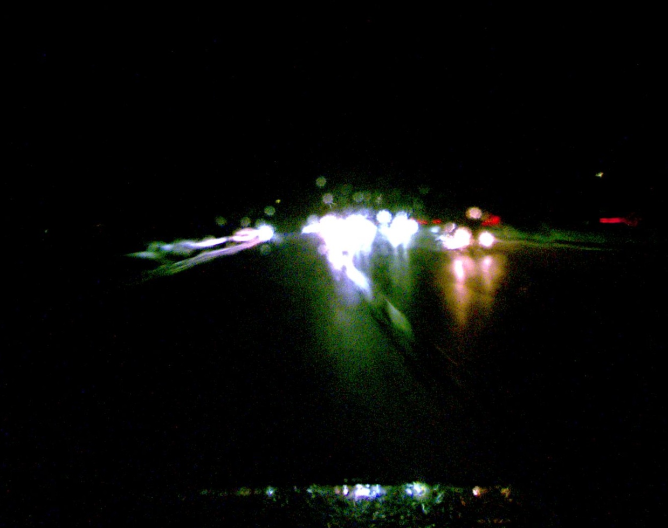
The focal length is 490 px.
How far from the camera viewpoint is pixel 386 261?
2069 centimetres

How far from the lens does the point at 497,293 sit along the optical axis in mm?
11212

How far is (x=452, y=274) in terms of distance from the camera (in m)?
15.5

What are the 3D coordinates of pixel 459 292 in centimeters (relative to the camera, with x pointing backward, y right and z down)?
(-1149, 285, 63)

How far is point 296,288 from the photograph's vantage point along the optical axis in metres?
12.7

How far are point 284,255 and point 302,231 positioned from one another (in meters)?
52.3

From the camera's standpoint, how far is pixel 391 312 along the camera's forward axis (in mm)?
9229

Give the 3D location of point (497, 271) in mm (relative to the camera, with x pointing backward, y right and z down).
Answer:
(-16015, 5165, 217)

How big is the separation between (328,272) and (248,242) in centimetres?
1346

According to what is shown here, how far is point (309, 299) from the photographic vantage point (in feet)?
36.0

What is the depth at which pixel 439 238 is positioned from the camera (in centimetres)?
2623

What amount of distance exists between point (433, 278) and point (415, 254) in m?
9.94

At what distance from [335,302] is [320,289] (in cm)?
201

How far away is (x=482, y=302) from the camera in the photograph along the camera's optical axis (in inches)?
406

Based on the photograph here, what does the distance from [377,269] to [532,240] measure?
18.3 m

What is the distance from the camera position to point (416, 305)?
9.84m

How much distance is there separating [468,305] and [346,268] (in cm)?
842

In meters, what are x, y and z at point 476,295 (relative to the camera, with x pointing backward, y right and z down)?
(-11.00, 3.09, 0.69)
